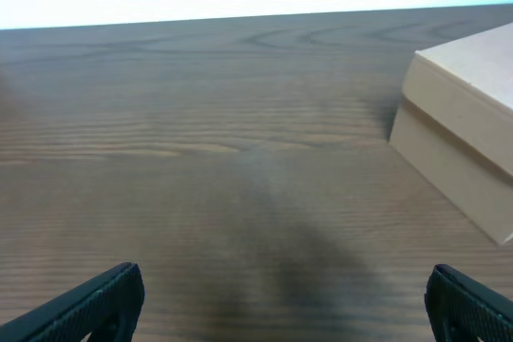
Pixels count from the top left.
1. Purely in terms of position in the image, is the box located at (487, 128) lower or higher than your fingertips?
Higher.
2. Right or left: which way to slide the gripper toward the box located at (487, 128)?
right
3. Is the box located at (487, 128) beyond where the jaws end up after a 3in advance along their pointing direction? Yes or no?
Yes.
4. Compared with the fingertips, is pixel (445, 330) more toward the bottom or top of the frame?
Bottom.
